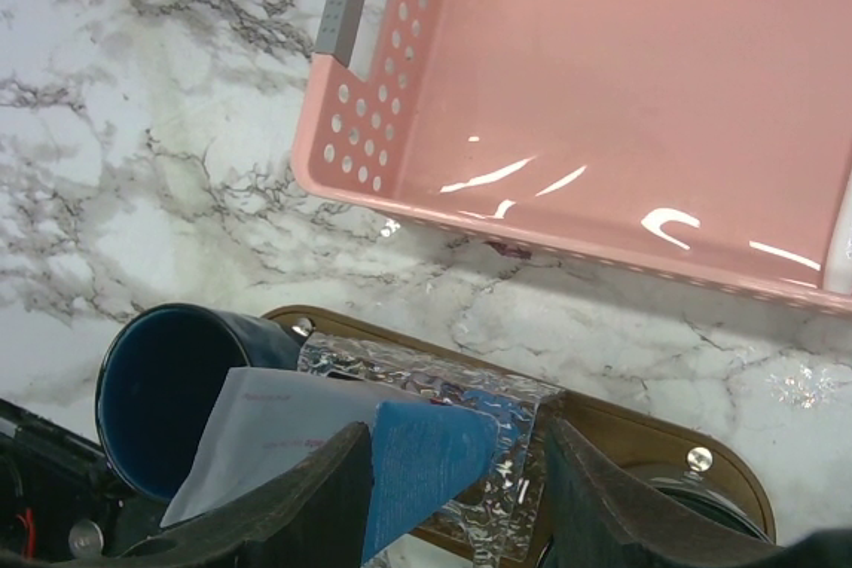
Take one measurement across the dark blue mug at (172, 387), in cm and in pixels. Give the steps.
Actual span ≈ 9.0 cm
Opposite edges: (107, 456), (241, 315)
Span in the image = sqrt((241 - 107)^2 + (456 - 315)^2) = 195 px
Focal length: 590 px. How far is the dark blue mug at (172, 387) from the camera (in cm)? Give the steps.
Distance = focal length * actual span / span in the image = 590 * 9.0 / 195 = 27.2 cm
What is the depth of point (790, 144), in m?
0.29
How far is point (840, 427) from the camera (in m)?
0.28
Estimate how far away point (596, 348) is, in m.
0.31
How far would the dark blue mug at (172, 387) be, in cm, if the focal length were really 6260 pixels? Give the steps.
Distance = focal length * actual span / span in the image = 6260 * 9.0 / 195 = 288.9 cm
